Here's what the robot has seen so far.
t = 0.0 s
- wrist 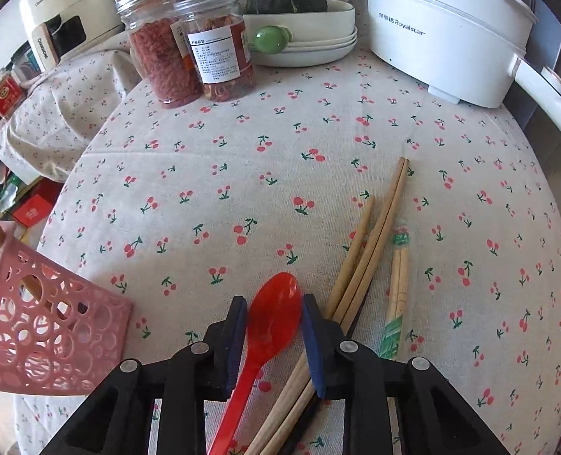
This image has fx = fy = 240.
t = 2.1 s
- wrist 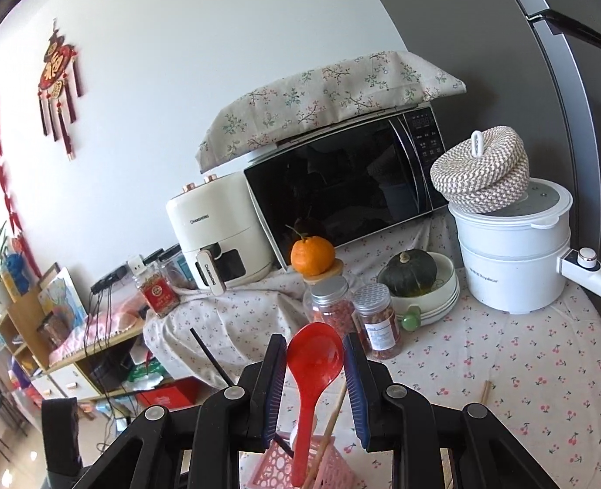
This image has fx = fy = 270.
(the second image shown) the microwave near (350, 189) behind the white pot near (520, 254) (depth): 28 centimetres
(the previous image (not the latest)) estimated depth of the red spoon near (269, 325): 11 centimetres
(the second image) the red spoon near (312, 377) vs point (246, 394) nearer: point (246, 394)
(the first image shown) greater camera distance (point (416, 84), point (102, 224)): point (416, 84)
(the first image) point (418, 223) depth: 14 centimetres
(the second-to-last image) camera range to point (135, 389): 5 centimetres
